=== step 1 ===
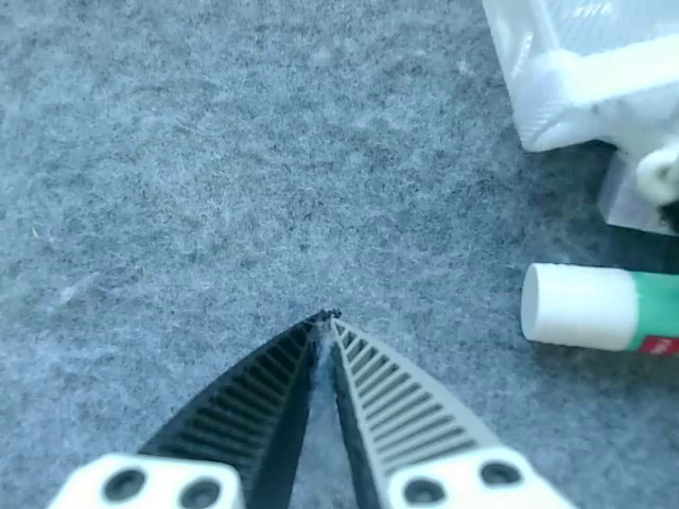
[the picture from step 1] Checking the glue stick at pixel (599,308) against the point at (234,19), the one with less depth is the glue stick at pixel (599,308).
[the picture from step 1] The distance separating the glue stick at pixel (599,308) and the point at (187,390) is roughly 0.112 metres.
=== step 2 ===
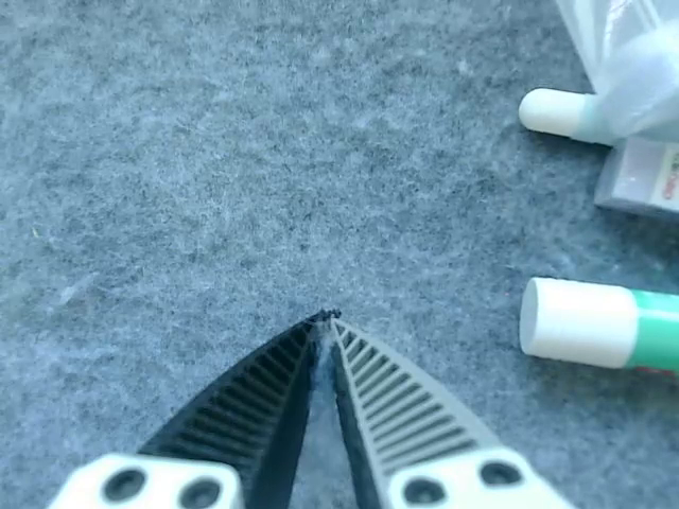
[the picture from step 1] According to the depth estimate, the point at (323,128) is 0.143 metres from the camera.
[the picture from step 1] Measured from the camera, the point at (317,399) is 0.135 metres away.
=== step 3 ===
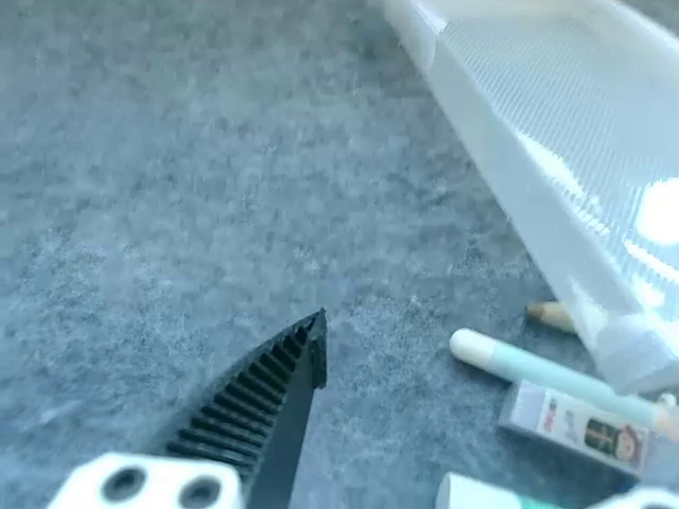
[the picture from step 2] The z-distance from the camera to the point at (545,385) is 0.125 metres.
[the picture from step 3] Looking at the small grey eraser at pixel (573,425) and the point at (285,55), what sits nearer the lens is the small grey eraser at pixel (573,425).
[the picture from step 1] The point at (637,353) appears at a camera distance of 0.123 metres.
